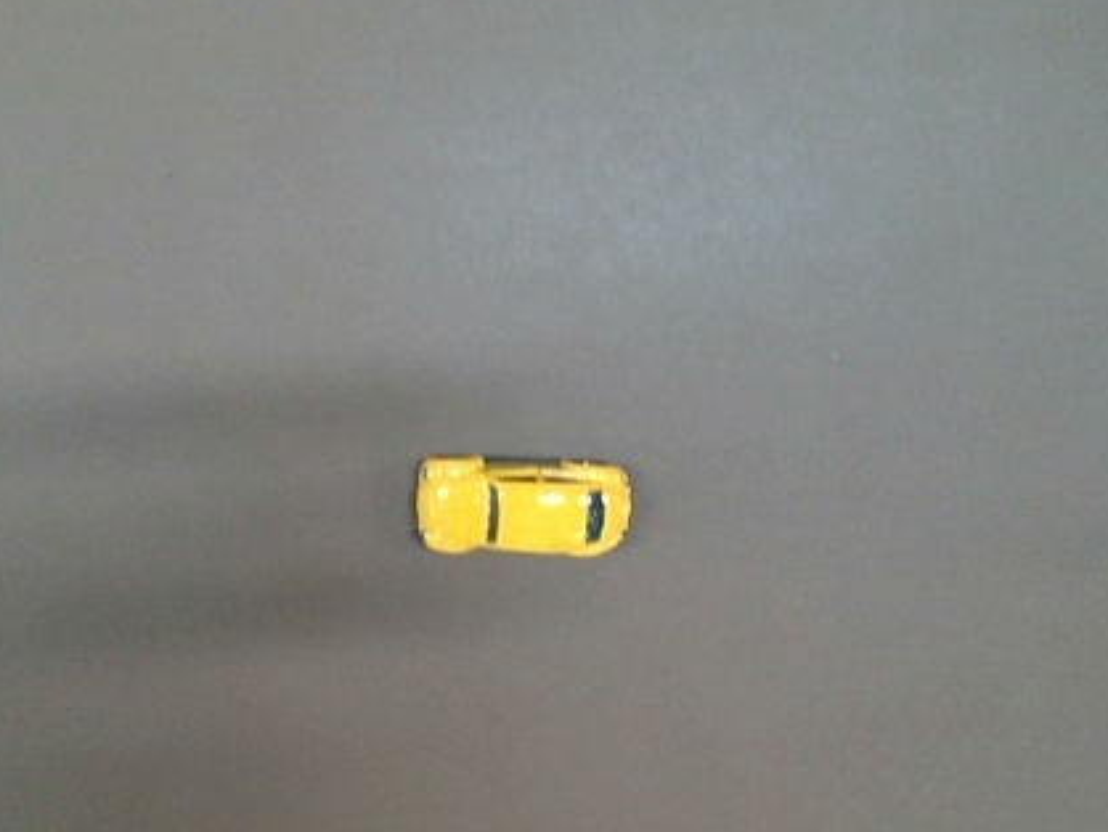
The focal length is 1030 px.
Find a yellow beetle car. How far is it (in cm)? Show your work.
Position in the image: (504, 504)
Opposite edges: (416, 503), (628, 508)
Span in the image = √((628 − 416)² + (508 − 503)²) = 212 px
Actual span ≈ 10.5 cm
Depth = focal length × actual span / span in the image = 1030 × 10.5 / 212 = 51.0 cm
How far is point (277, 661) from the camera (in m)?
0.553
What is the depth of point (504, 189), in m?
0.497
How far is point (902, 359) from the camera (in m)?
0.509
